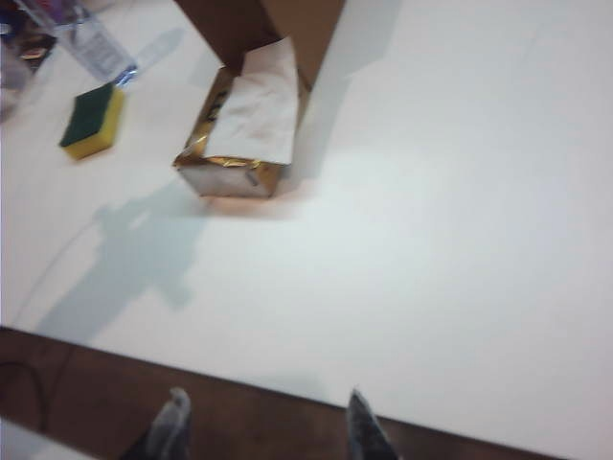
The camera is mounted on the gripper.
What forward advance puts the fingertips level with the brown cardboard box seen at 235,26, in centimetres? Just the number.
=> 41.6
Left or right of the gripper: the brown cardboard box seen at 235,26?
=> left
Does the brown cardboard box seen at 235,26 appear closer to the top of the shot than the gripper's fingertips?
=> yes
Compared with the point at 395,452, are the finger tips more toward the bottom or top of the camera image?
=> top
